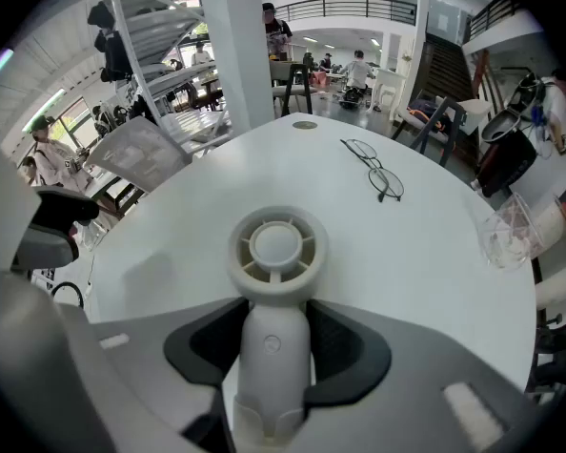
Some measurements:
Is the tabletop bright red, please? No, it's white.
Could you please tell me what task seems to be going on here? The gripper seems to be grasping or holding a white object with a round, spoked head at a white table.
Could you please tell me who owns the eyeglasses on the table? I can't tell who owns the eyeglasses from a photo.
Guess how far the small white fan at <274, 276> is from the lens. 8.3 centimeters
